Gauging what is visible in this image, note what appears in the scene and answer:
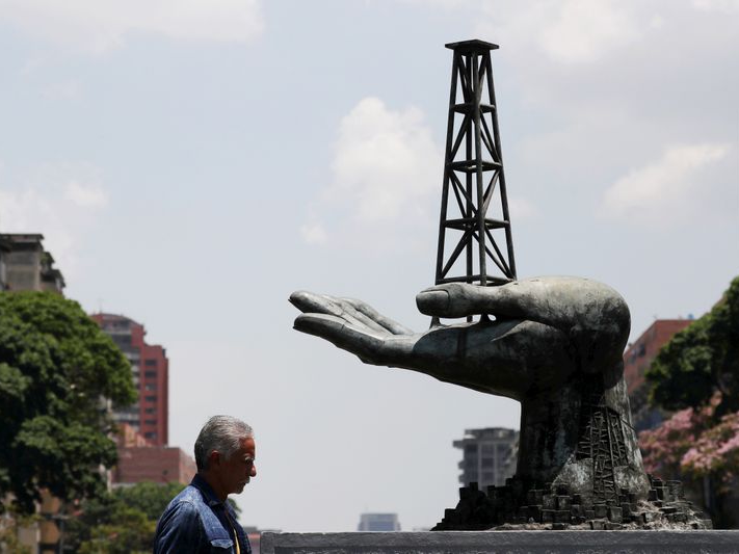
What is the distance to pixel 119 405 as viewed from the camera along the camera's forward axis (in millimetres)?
74423

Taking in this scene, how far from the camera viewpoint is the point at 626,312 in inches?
621

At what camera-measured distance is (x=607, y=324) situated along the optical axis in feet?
51.0

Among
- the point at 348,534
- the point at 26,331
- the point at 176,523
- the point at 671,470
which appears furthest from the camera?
the point at 671,470

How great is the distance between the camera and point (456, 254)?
24401 mm

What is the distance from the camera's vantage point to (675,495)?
15761 mm

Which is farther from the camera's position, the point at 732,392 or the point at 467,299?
the point at 732,392

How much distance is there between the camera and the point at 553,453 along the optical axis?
1556 cm

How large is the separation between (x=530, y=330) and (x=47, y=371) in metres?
45.2

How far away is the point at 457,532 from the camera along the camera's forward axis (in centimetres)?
1440

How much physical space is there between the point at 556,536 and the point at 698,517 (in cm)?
172

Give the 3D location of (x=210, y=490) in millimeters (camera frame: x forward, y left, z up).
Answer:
(8425, 719, -964)

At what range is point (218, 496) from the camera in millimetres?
8441

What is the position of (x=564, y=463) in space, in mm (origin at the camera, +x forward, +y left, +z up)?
(15485, -1626, -1548)

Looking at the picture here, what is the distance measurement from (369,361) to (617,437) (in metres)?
2.21

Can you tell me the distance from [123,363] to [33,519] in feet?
28.2

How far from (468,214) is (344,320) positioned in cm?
803

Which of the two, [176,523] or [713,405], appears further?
[713,405]

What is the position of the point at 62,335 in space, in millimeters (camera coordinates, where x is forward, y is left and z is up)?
(69618, 11454, -2174)

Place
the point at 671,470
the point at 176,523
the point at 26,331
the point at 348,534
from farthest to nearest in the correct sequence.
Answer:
the point at 671,470 > the point at 26,331 > the point at 348,534 > the point at 176,523

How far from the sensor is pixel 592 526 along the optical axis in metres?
14.9

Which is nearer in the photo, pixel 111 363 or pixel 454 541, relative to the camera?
pixel 454 541

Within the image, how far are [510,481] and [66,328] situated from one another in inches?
2169
